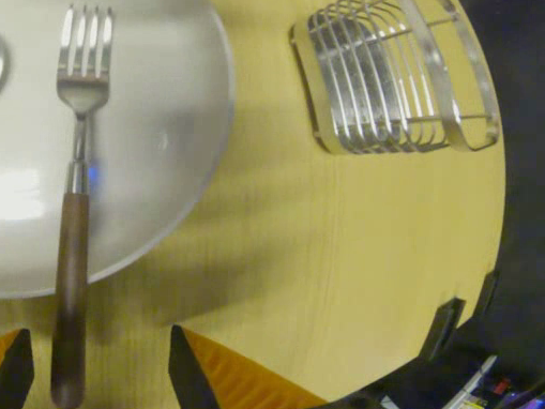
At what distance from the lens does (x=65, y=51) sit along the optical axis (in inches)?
5.24

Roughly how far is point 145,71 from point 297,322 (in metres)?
0.202

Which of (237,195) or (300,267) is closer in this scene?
(237,195)

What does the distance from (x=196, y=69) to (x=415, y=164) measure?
0.223 m

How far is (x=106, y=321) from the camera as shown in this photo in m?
0.160

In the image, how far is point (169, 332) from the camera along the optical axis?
18.0 centimetres

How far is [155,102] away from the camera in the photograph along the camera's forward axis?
0.157m

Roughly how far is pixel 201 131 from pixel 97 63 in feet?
0.211

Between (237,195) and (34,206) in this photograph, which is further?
(237,195)

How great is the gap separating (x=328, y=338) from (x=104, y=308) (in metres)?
0.174

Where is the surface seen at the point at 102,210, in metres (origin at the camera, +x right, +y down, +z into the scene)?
(-0.074, 0.003, 0.141)

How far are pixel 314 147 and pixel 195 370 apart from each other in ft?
0.548

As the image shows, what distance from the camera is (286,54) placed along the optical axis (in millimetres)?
216

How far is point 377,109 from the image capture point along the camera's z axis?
17.8cm

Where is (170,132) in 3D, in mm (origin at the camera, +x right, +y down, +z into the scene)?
(-46, -39, 158)

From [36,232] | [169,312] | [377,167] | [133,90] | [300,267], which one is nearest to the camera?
[36,232]

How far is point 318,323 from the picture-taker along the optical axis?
0.246m

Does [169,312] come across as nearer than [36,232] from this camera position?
No

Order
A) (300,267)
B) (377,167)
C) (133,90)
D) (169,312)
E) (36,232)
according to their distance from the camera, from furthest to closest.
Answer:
(377,167), (300,267), (169,312), (133,90), (36,232)

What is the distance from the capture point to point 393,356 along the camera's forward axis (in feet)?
1.083

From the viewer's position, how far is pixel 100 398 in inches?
6.28

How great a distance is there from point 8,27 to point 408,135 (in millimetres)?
209

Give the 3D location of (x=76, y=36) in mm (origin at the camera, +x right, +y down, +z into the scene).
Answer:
(-86, -98, 135)
